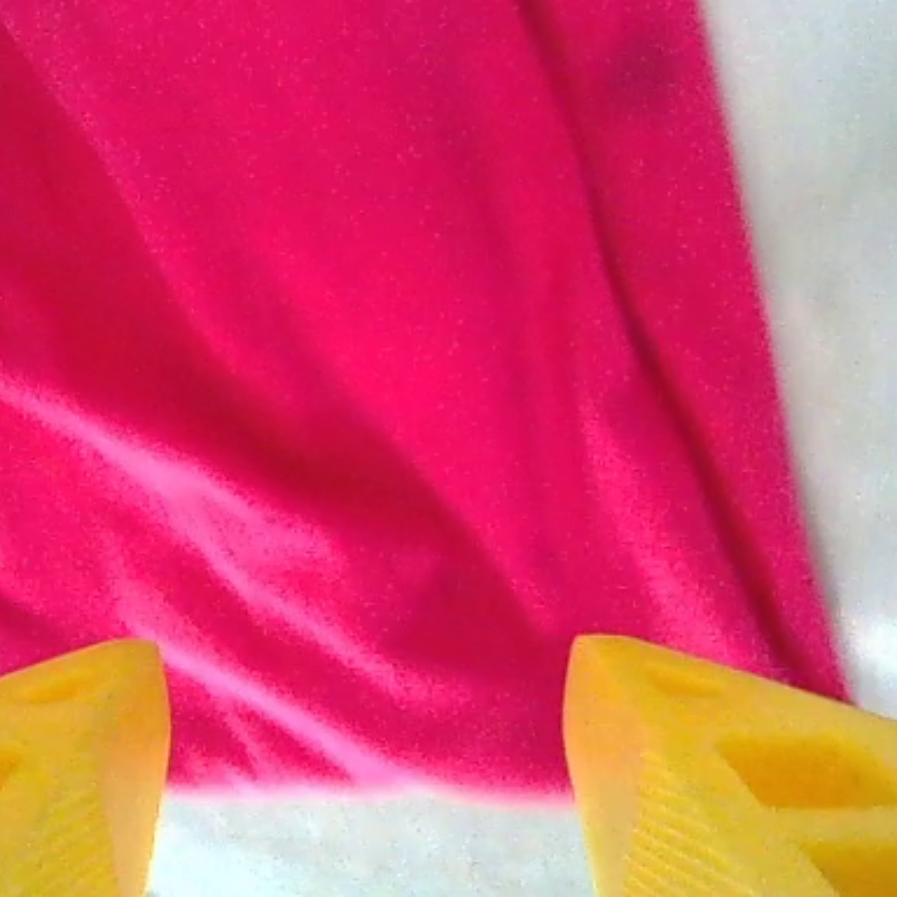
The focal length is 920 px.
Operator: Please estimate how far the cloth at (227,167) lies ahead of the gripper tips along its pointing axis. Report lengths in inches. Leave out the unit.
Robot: 4.6
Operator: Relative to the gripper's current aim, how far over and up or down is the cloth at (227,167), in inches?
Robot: left 1.1 / up 0.8
